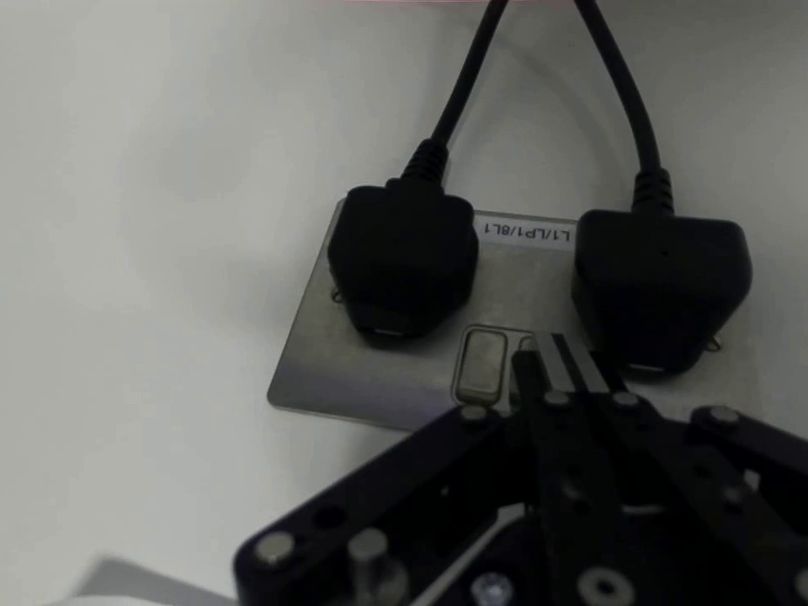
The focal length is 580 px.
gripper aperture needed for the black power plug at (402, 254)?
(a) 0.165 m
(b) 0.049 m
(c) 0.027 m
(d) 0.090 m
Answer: (b) 0.049 m
